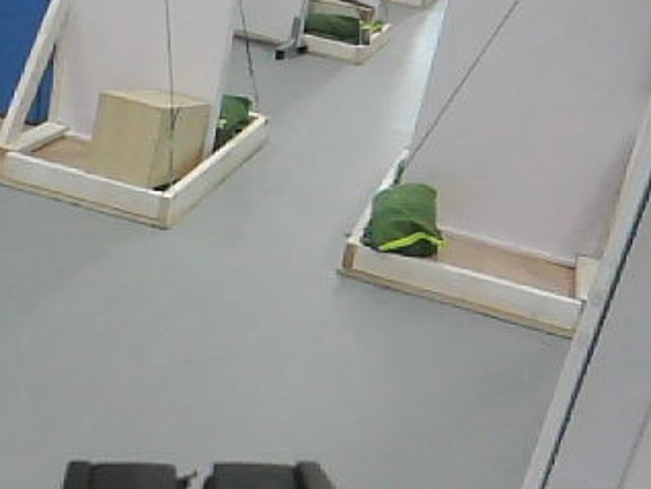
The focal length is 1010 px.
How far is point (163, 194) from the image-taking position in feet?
9.019

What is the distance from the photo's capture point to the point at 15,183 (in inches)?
110.94

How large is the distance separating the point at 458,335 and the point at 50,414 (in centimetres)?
109.1

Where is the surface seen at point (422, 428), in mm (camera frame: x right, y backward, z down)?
(192, -2087, 372)

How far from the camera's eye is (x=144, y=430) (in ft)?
6.027

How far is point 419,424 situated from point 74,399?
70.3cm

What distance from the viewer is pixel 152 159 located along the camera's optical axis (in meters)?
2.845

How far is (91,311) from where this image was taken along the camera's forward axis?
7.258ft

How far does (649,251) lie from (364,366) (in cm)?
182.7

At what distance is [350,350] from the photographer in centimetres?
232.6

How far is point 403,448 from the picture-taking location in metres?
2.000

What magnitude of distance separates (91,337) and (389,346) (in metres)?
0.703

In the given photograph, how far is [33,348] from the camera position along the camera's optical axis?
2012 mm

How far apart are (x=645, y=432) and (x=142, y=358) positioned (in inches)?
65.66

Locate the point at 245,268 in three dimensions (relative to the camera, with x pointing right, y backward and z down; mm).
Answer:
(-205, -2606, 60)

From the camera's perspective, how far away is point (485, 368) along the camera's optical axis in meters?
2.396

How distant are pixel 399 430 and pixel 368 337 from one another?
379mm

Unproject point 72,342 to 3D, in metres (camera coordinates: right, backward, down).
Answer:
(-0.524, -2.065, 0.203)
